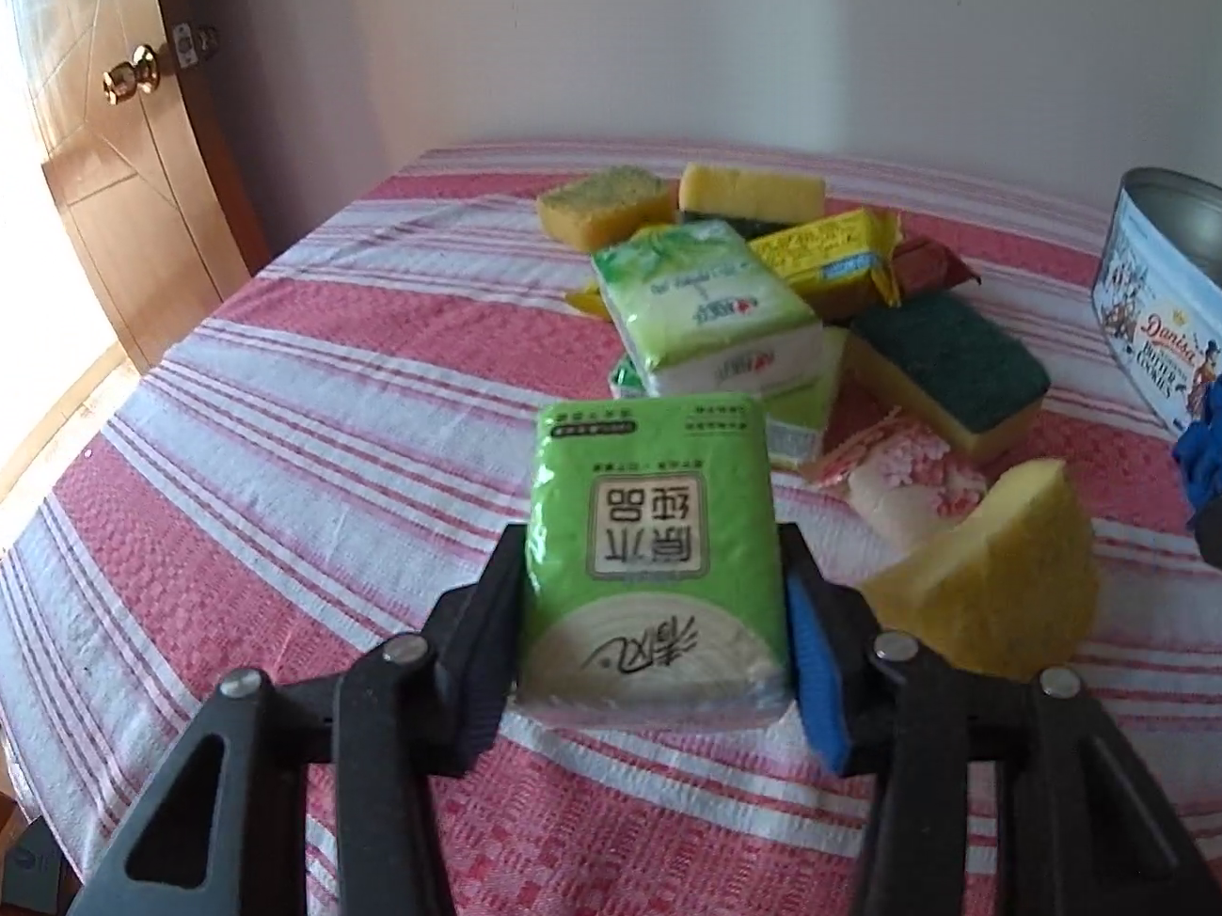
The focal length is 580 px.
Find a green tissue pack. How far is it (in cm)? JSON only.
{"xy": [655, 548], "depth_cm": 10.0}
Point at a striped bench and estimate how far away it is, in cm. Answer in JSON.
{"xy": [291, 503], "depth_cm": 18.2}
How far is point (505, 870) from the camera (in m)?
0.10
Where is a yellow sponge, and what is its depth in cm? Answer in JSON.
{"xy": [995, 592], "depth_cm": 10.3}
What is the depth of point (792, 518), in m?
0.17
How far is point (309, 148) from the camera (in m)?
0.57
